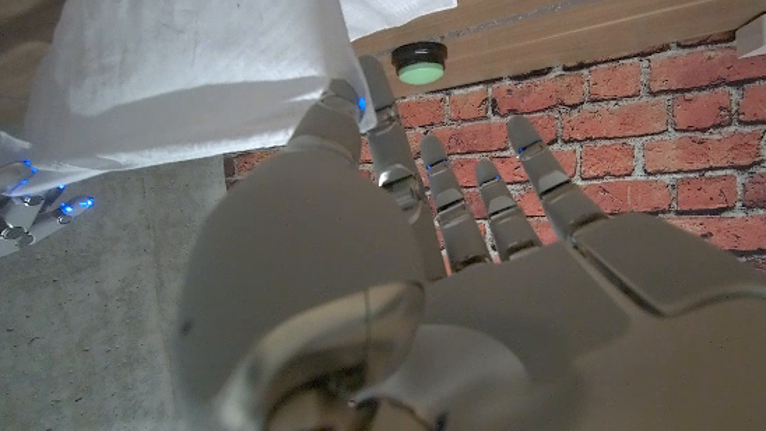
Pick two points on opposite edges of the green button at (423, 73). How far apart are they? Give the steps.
Physical span ~ 6.8 cm
Edge pixels: (398, 76), (443, 71)
Apparent span = sqrt((443 - 398)**2 + (76 - 71)**2) = 45 px
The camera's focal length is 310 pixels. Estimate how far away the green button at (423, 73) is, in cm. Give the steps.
Distance = focal length * physical span / apparent span = 310 * 6.8 / 45 = 46.8 cm
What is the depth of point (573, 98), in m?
0.628
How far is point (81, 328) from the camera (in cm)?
70.5
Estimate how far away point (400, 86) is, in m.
0.648
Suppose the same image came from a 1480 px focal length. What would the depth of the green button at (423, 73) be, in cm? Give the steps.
Distance = focal length * physical span / apparent span = 1480 * 6.8 / 45 = 223.6 cm
